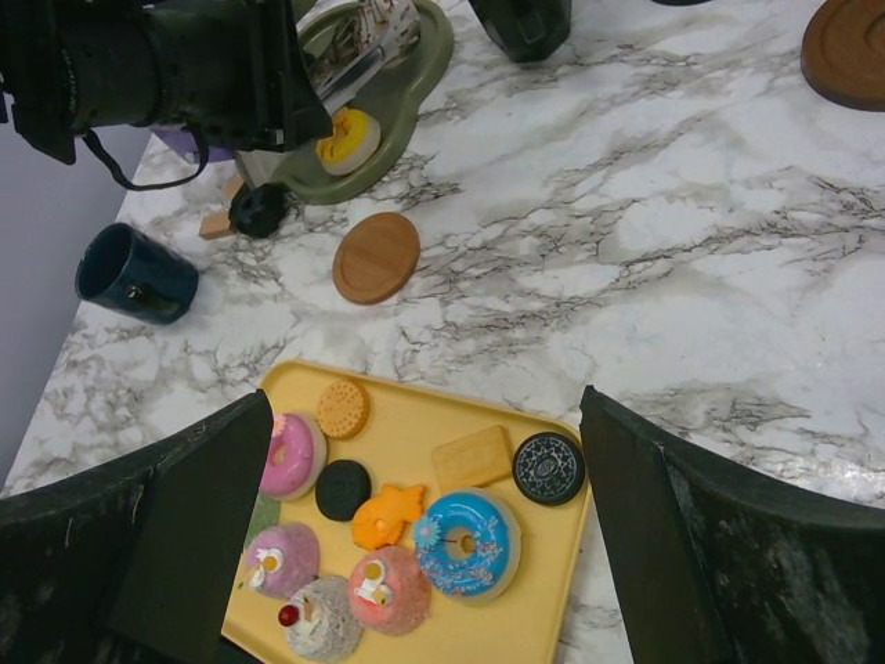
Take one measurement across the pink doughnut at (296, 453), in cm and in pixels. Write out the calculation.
Physical span ≈ 6.4 cm
Opposite edges: (287, 498), (305, 415)
Apparent span = √((305 − 287)² + (498 − 415)²) = 85 px
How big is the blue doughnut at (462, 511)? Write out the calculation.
Physical span ≈ 6.5 cm
Opposite edges: (420, 567), (513, 521)
Apparent span = √((513 − 420)² + (567 − 521)²) = 104 px
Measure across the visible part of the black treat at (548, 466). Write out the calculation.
Physical span ≈ 4.5 cm
Opposite edges: (548, 432), (548, 505)
Apparent span = 505 − 432 = 73 px
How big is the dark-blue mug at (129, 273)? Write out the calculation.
Physical span ≈ 11.7 cm
Opposite edges: (85, 254), (191, 299)
Apparent span = √((191 − 85)² + (299 − 254)²) = 115 px
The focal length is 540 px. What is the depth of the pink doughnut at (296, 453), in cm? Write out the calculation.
Depth = focal length × physical span / apparent span = 540 × 6.4 / 85 = 40.7 cm
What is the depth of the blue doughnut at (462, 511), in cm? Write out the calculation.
Depth = focal length × physical span / apparent span = 540 × 6.5 / 104 = 33.8 cm
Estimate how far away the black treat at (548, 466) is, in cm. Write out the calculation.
Depth = focal length × physical span / apparent span = 540 × 4.5 / 73 = 33.3 cm
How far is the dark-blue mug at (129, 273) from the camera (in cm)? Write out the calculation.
Depth = focal length × physical span / apparent span = 540 × 11.7 / 115 = 54.9 cm
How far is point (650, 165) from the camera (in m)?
0.400
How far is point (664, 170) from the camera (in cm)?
39.3
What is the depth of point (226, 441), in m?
0.119
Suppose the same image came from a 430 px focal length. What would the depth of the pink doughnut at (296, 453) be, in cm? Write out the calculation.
Depth = focal length × physical span / apparent span = 430 × 6.4 / 85 = 32.4 cm
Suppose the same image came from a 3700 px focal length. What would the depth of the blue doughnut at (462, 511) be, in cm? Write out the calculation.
Depth = focal length × physical span / apparent span = 3700 × 6.5 / 104 = 231.2 cm
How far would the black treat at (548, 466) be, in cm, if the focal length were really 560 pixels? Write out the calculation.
Depth = focal length × physical span / apparent span = 560 × 4.5 / 73 = 34.5 cm
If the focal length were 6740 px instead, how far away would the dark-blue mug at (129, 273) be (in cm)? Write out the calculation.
Depth = focal length × physical span / apparent span = 6740 × 11.7 / 115 = 685.7 cm
